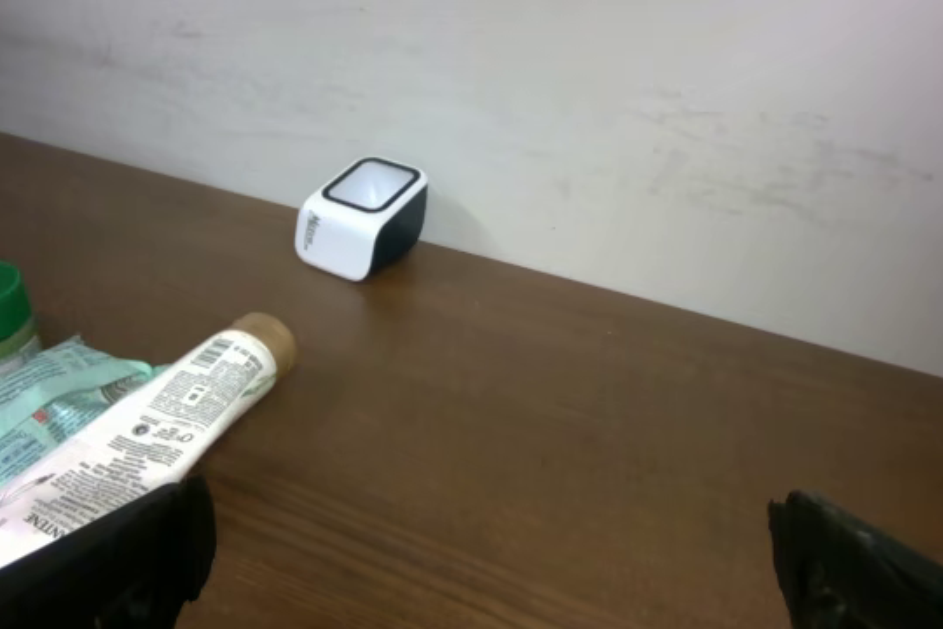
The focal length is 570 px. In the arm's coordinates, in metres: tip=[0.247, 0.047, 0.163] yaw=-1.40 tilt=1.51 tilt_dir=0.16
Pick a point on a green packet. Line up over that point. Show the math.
Green packet: at (2, 421)
Spot straight below the gripper: below the image
Error right in the image ≈ -0.213 m
Error up in the image ≈ 0.145 m
Image right, in the arm's axes = (cos(yaw), sin(yaw)) = (cos(-1.40), sin(-1.40)) = (0.170, -0.985)
Image up, in the arm's axes = (-sin(yaw), cos(yaw)) = (0.985, 0.170)
Move = error right · image right + error up · image up = -0.213 · (0.170, -0.985) + 0.145 · (0.985, 0.170) = (0.107, 0.234) m
Goal = tip + move = (0.247, 0.047) + (0.107, 0.234) = (0.354, 0.281) m
Distance to move = √(0.107² + 0.234²) = 0.257 m
Already lined up (within 0.02 m)? 0.257 ≥ 0.02, so no
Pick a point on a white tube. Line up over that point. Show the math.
White tube: at (142, 444)
Spot straight below the gripper: below the image
Error right in the image ≈ -0.152 m
Error up in the image ≈ 0.151 m
Image right, in the arm's axes = (cos(yaw), sin(yaw)) = (cos(-1.40), sin(-1.40)) = (0.170, -0.985)
Image up, in the arm's axes = (-sin(yaw), cos(yaw)) = (0.985, 0.170)
Move = error right · image right + error up · image up = -0.152 · (0.170, -0.985) + 0.151 · (0.985, 0.170) = (0.123, 0.175) m
Goal = tip + move = (0.247, 0.047) + (0.123, 0.175) = (0.370, 0.222) m
Distance to move = √(0.123² + 0.175²) = 0.214 m
Already lined up (within 0.02 m)? 0.214 ≥ 0.02, so no
